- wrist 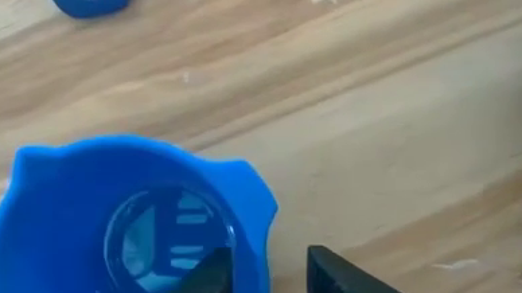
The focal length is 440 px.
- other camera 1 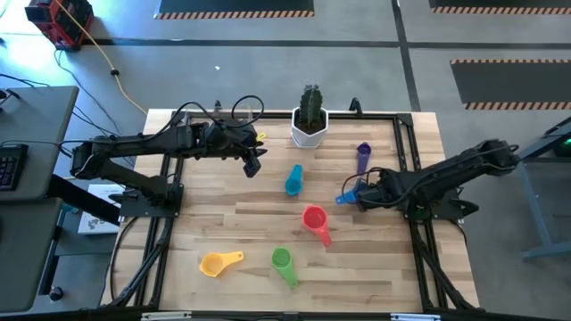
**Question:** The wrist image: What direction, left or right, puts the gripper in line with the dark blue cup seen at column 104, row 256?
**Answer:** Left for the dark blue cup seen at column 104, row 256.

